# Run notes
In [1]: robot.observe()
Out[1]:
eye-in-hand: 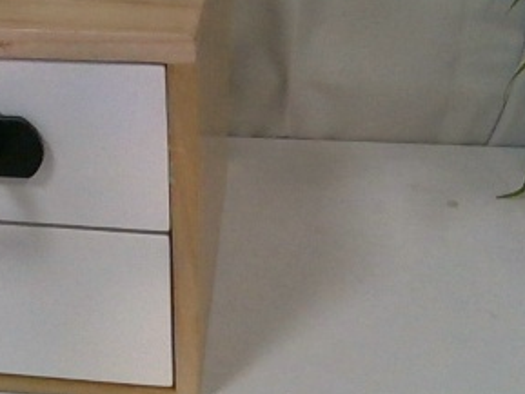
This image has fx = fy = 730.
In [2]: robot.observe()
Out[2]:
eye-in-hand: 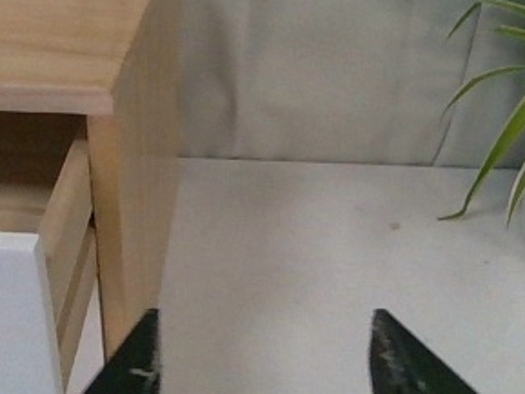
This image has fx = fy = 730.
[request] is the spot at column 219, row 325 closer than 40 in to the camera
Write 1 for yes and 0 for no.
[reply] 1
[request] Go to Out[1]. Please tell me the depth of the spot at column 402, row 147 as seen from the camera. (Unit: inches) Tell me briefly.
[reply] Estimated at 24.9 in.
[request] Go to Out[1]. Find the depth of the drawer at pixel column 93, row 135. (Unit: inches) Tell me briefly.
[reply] Around 11.4 in.
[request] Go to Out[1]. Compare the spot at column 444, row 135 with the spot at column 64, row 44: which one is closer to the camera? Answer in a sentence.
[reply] The spot at column 64, row 44 is closest.
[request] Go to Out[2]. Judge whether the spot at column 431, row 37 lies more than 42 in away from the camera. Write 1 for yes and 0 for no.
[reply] 0
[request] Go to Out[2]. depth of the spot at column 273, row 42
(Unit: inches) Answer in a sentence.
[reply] Its depth is about 22.6 in.
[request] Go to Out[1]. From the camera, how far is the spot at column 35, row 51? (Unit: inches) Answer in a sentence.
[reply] The camera is 10.6 in from the spot at column 35, row 51.
